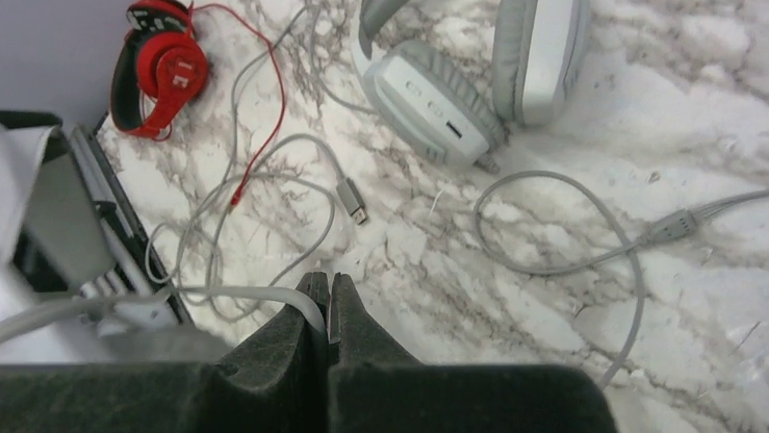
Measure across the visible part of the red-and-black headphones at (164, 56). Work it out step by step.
Real span ≈ 17.8 cm
Endpoints: (147, 137), (176, 1)
Span in the image = √((176 - 147)² + (137 - 1)²) = 139 px
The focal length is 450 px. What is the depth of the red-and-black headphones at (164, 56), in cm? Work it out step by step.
Distance = focal length × real span / span in the image = 450 × 17.8 / 139 = 57.6 cm
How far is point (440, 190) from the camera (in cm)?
39.6
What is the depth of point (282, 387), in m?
0.057
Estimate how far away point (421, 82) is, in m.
0.317
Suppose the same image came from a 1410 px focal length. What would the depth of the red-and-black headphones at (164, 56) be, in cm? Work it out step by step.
Distance = focal length × real span / span in the image = 1410 × 17.8 / 139 = 180.6 cm
